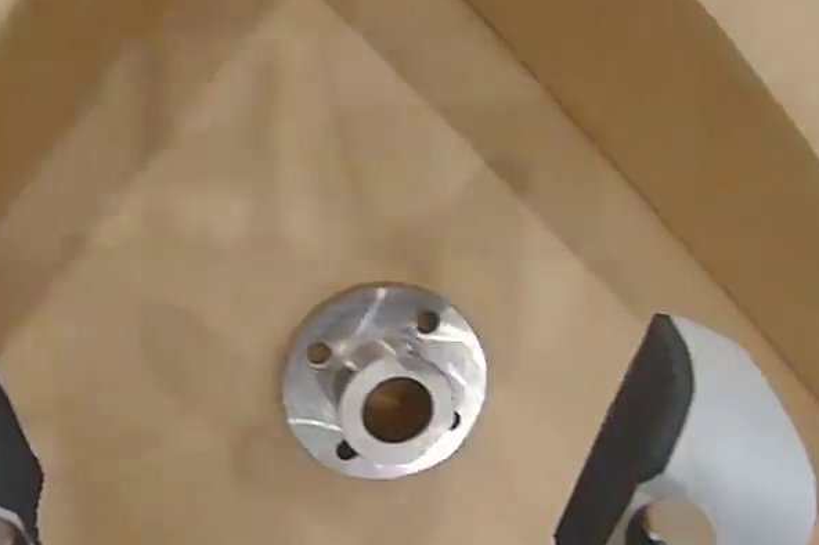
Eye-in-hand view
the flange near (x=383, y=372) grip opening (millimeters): 58
